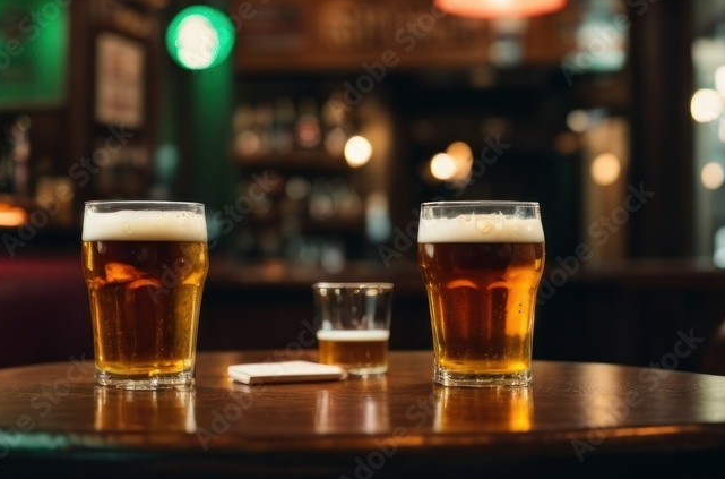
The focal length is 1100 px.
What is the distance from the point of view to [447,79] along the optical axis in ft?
27.0

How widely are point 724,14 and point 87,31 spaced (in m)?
3.49

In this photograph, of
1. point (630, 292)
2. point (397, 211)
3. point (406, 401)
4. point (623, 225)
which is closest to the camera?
point (406, 401)

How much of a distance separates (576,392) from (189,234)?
493mm

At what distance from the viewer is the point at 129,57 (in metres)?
6.07

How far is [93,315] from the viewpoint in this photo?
135 centimetres

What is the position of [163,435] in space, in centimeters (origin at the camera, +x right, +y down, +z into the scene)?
(-16, 16, 90)

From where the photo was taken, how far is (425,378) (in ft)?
4.75

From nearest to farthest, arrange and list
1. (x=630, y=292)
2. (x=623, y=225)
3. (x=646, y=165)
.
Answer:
(x=630, y=292) → (x=646, y=165) → (x=623, y=225)

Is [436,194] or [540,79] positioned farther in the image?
[436,194]

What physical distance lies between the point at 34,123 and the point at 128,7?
0.94 m

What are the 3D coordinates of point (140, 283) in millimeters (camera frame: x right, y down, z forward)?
(-261, 52, 1292)

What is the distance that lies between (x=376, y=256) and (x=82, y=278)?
6.33 meters

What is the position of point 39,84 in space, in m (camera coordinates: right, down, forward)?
(-1.68, -0.80, 5.65)

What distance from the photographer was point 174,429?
0.92m

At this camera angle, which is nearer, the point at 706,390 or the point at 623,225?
the point at 706,390

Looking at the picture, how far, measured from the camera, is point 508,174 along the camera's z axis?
998 centimetres

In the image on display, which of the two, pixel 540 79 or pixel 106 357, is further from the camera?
pixel 540 79

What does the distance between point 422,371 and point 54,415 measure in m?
0.65

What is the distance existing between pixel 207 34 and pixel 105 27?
144cm

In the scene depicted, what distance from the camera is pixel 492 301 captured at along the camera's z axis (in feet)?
4.37

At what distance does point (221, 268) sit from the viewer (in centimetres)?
472

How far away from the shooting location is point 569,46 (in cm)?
740
